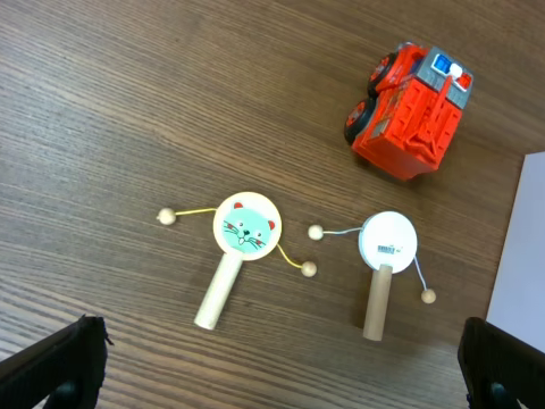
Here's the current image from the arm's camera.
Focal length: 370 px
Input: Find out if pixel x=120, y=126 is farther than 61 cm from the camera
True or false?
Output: False
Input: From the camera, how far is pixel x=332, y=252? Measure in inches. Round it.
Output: Close to 11 in.
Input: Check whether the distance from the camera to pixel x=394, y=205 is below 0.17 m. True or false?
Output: False
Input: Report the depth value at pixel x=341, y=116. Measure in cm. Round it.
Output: It's about 30 cm away.
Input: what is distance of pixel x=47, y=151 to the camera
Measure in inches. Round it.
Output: 10 in.
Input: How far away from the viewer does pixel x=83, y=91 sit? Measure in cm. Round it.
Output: Roughly 26 cm from the viewpoint.
